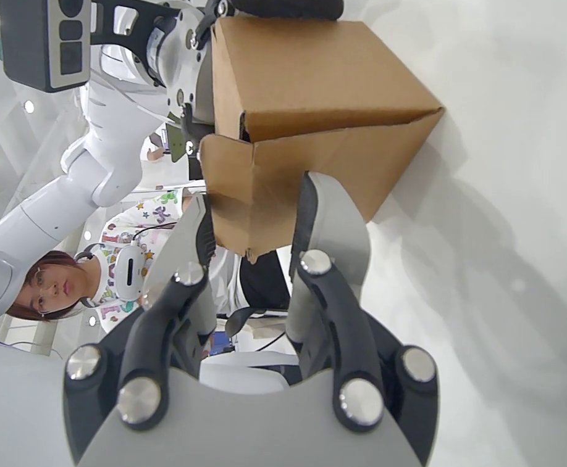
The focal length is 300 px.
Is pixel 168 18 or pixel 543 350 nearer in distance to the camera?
pixel 543 350

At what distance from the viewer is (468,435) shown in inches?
5.12

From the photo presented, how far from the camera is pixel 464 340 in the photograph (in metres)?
0.125

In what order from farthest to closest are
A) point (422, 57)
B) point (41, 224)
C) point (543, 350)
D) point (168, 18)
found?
point (41, 224) > point (168, 18) > point (422, 57) > point (543, 350)

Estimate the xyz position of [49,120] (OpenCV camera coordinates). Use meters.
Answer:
(-4.417, -2.089, 4.926)

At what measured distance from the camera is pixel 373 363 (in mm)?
68

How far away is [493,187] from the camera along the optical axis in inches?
3.92

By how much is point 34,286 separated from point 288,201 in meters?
0.861

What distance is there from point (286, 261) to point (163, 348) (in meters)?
0.334

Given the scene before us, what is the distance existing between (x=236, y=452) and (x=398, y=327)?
0.448 ft

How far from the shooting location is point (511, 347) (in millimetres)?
104

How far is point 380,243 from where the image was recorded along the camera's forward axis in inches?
6.84

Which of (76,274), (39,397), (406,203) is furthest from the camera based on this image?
(76,274)

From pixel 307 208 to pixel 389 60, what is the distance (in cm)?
8.4

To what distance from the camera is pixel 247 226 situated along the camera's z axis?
0.130 metres

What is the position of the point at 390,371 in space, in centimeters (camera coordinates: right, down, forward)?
(2.5, 3.2, 7.2)

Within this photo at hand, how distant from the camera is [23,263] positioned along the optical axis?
0.447 m

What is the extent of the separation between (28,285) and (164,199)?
0.416 metres

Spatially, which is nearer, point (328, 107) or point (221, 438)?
point (221, 438)

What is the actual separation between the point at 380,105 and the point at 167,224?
2.941ft

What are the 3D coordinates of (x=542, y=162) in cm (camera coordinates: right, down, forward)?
(7.5, -2.0, 8.2)

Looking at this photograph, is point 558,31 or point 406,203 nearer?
point 558,31

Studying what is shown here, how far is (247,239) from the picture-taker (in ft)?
0.450
